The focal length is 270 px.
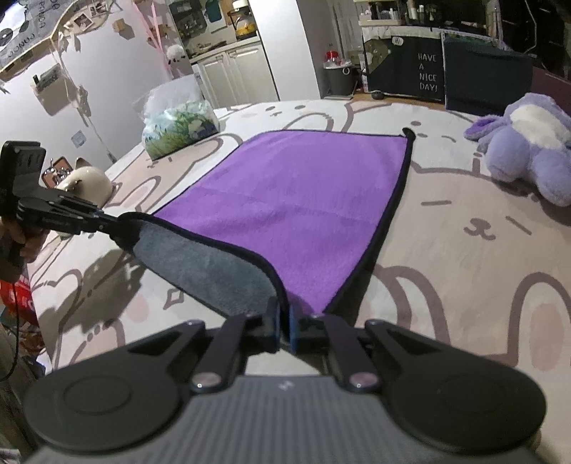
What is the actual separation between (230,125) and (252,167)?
26.8 centimetres

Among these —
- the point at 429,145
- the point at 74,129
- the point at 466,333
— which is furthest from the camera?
the point at 74,129

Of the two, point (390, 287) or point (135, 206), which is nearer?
point (390, 287)

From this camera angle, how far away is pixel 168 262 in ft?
0.847

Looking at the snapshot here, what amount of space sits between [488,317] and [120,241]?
413 mm

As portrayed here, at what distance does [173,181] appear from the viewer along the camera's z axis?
0.445 metres

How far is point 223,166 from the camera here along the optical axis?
1.354 feet

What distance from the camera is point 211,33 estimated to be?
238.1cm

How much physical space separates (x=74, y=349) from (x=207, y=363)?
31.5 centimetres

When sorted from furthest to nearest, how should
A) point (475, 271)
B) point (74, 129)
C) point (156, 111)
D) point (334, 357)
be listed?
point (74, 129), point (156, 111), point (475, 271), point (334, 357)

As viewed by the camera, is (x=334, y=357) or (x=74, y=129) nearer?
(x=334, y=357)

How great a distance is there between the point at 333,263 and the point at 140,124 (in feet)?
3.773

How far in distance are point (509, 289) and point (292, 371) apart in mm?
194

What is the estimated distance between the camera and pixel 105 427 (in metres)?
0.034

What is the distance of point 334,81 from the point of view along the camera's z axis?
6.164ft

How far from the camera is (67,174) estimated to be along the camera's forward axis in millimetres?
420

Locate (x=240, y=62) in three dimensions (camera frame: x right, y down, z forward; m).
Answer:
(-0.428, -1.721, 2.090)

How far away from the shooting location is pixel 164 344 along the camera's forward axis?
0.073m

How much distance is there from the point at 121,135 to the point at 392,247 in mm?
1153

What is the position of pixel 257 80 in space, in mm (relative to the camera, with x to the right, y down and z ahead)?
(-267, -1543, 2187)

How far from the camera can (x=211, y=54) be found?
214.4 centimetres

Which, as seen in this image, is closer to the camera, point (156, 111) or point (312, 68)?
point (156, 111)

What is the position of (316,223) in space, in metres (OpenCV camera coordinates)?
(0.032, -0.020, 0.271)
